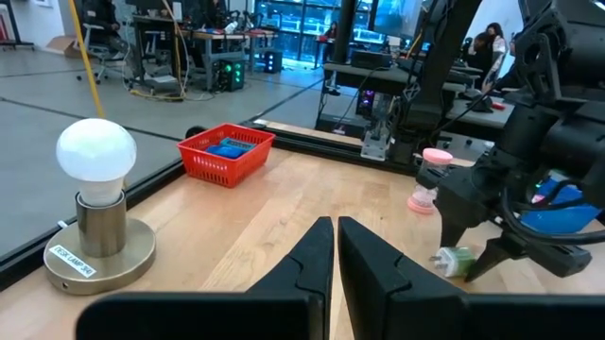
The estimated depth of point (570,282) from the camera is 38.3 cm.
From the viewpoint of this photo, point (375,65) is 100.6 cm away.
The distance of point (42,204) from point (118,42) is about 278.0 cm.
Straight-line distance, point (375,65) to point (28,270): 98.0 cm.
The distance between the lens and point (0,211) is 165.3 cm.
